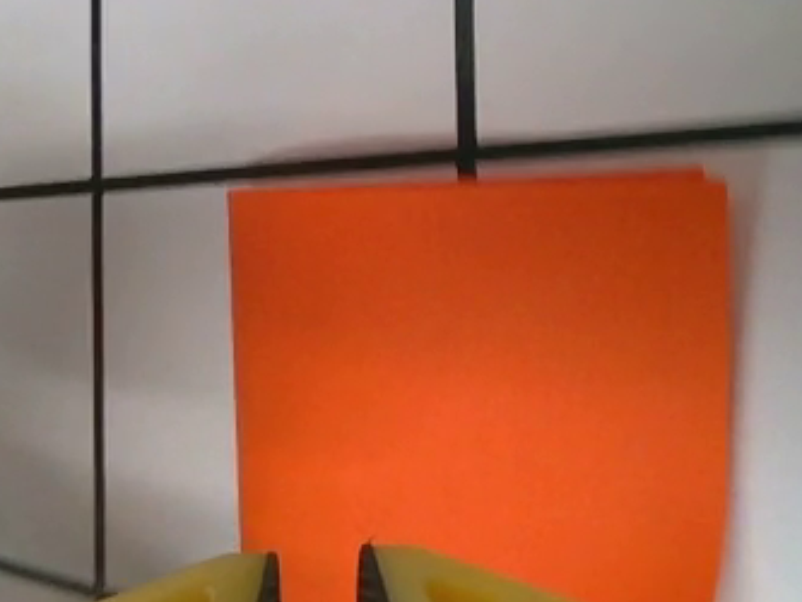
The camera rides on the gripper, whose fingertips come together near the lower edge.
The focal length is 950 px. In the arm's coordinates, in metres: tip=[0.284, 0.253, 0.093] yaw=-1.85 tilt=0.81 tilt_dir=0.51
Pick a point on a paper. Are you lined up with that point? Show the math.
Paper: at (482, 381)
Spot straight below the gripper: (617, 475)
Offset right in the picture ≈ -0.023 m
Offset up in the picture ≈ 0.015 m
Picture right, in the arm's axes = (cos(yaw), sin(yaw)) = (cos(-1.85), sin(-1.85)) = (-0.276, -0.961)
Picture up, in the arm's axes = (-sin(yaw), cos(yaw)) = (0.961, -0.276)
Move = offset right * picture right + offset up * picture up = -0.023 * (-0.276, -0.961) + 0.015 * (0.961, -0.276) = (0.021, 0.018) m
New position = tip + move = (0.284, 0.253) + (0.021, 0.018) = (0.305, 0.271) m
Length of the move = sqrt(0.021^2 + 0.018^2) = 0.028 m
Lined up (within 0.02 m)? 0.028 >= 0.02, so no
